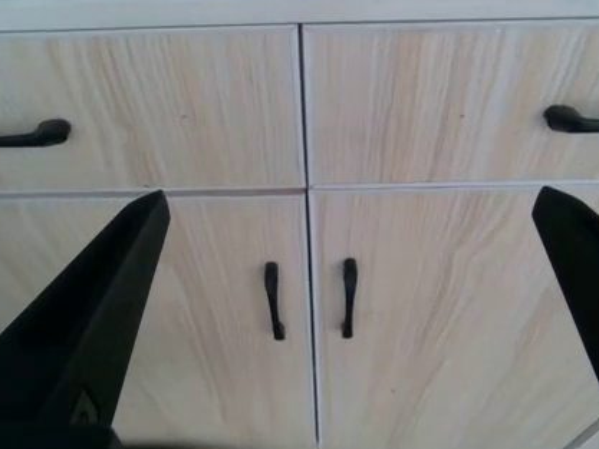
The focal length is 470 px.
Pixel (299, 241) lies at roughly 0.417 m from the camera.
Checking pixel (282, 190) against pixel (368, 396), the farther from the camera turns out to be pixel (368, 396).
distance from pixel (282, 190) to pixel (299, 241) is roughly 0.069 m
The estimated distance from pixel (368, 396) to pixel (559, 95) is 0.549 m.
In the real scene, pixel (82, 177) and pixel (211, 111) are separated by 0.119 m, point to point.
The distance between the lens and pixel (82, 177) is 0.353 m.
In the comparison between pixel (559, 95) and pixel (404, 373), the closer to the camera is pixel (559, 95).
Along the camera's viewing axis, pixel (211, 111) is 0.304 m out.
